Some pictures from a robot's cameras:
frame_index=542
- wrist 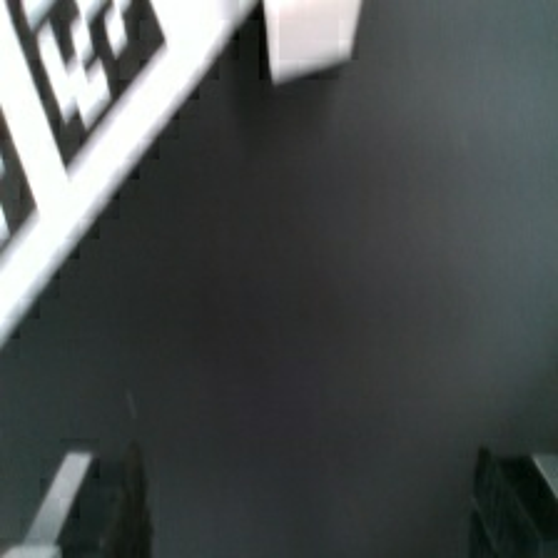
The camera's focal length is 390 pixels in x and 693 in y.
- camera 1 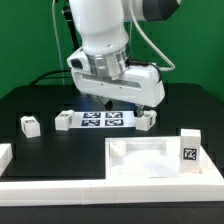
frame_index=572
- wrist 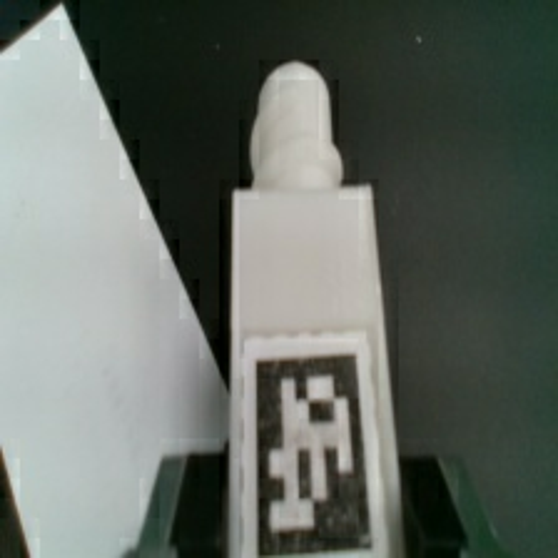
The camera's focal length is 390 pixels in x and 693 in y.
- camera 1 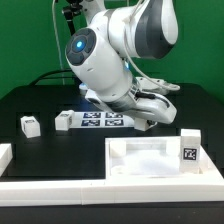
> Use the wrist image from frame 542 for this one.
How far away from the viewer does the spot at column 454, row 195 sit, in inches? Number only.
5.8
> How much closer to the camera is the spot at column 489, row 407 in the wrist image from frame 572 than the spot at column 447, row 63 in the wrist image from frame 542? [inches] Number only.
1.7
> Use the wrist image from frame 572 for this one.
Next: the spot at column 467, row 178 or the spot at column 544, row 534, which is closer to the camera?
spot at column 544, row 534
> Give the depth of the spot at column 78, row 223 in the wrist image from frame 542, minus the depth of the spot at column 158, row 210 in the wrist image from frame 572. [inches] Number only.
1.3
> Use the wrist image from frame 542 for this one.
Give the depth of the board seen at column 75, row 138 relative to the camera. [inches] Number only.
6.0
